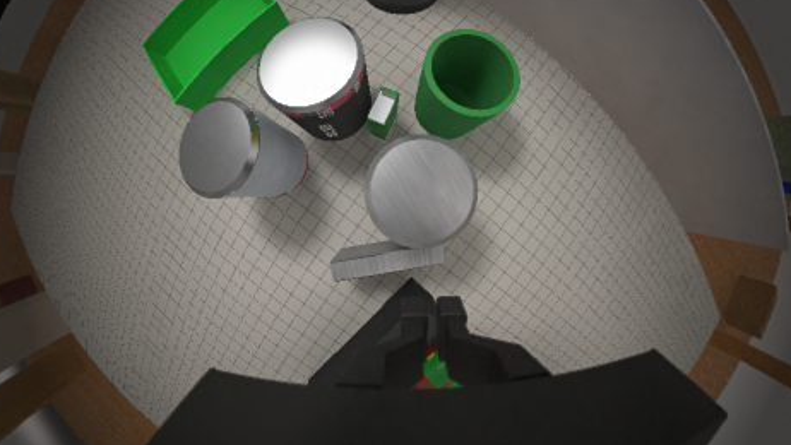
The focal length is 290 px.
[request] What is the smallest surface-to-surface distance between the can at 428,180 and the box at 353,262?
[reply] about 1.0 cm
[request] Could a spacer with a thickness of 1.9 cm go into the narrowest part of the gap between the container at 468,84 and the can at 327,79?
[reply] yes
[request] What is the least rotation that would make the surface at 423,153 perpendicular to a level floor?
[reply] about 90°
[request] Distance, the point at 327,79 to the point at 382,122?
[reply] about 5.5 cm
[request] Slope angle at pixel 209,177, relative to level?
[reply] about 0°
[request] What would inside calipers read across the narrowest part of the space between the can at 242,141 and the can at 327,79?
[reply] about 1.0 cm
